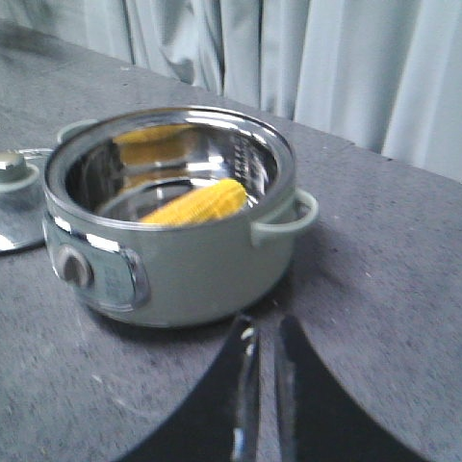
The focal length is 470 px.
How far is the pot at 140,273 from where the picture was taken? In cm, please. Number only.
37.6
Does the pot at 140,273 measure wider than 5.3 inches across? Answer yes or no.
Yes.
